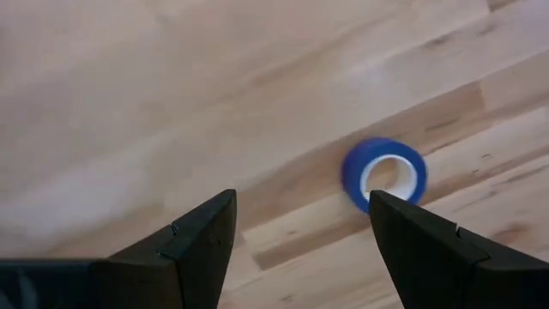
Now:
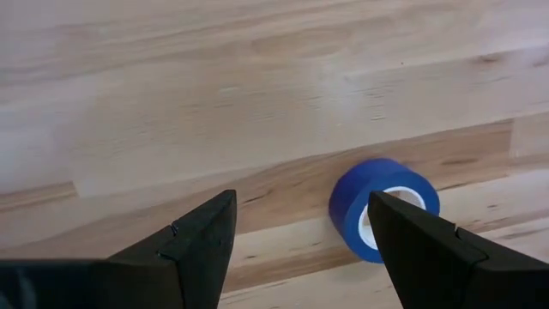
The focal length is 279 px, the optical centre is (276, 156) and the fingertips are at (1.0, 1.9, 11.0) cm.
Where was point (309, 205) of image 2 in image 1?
[325, 185]
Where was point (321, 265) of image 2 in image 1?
[348, 231]
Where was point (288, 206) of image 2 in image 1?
[310, 189]
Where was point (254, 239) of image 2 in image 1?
[290, 218]
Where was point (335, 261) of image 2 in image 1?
[358, 226]
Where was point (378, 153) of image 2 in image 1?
[369, 134]
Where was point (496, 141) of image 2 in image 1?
[470, 100]
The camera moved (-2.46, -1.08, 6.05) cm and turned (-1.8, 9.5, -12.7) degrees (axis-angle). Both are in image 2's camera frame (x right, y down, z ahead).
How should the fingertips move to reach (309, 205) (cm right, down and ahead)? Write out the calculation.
In image 1: (325, 185)
Lens distortion: small
With the camera's turn undone = (325, 185) rotated by (1.8, -9.5, 12.7) degrees = (272, 181)
Parallax in x = 272 - 309 = -37 px
Pixels from centre = 272 - 276 = -4 px
Depth = (focal length × move right - pixels from centre × move ahead) / parallax = (279 × (-2.46) - (-4) × 6.05) / (-37) = (-686.34 - (-24.2)) / (-37) = -662.14 / (-37) = 17.9 cm
Right of the camera = (x - centre x) × depth / focal length = (309 - 276) × 17.9 / 279 = 2.1 cm
Down from the camera = (y - centre y) × depth / focal length = (205 - 156) × 17.9 / 279 = 3.1 cm
From the fingertips = (right, down, depth) - fingertips = (2.1, 3.1, 17.9) - (1.0, 1.9, 11.0) = (1.1, 1.2, 6.9) cm
Would closing now pinch that exact spot? no
